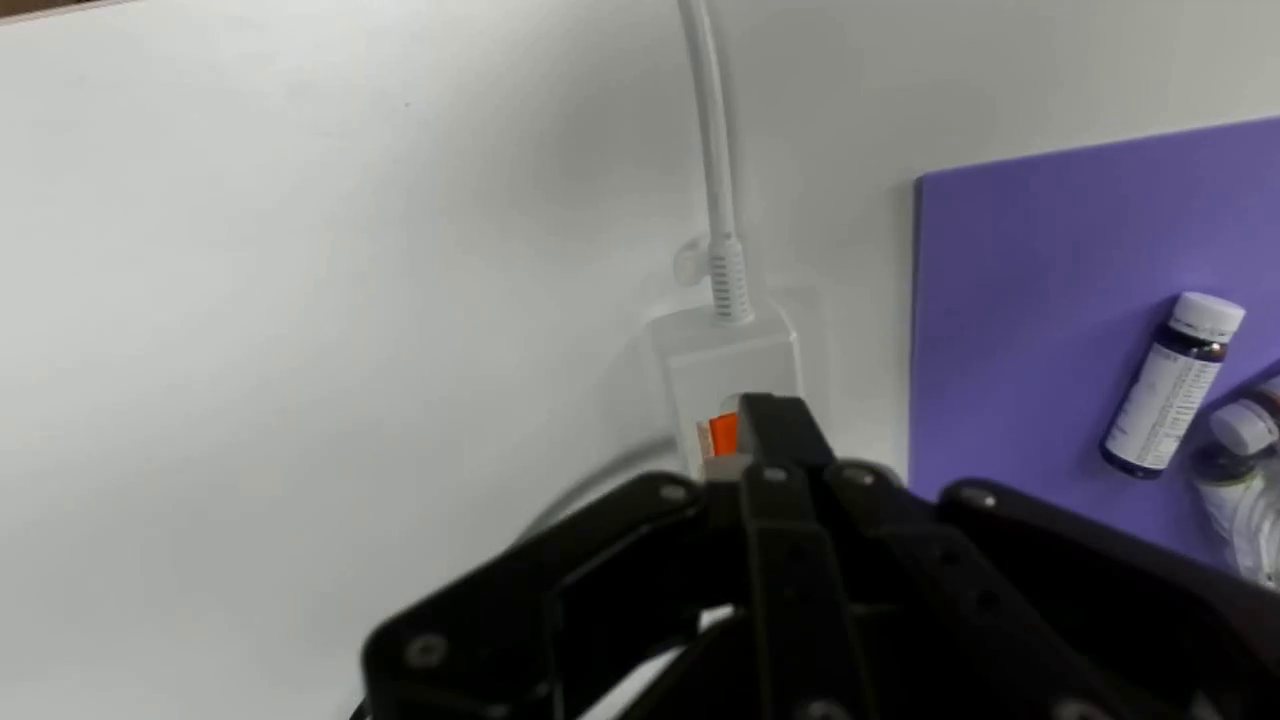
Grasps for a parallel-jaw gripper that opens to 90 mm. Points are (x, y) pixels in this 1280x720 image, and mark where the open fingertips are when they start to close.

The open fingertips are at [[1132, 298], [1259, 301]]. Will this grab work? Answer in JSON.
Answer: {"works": true}

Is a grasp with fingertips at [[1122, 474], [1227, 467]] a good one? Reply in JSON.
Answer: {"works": false, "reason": "finger_hits_object"}

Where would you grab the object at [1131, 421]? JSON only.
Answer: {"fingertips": [[1084, 379], [1229, 374]]}

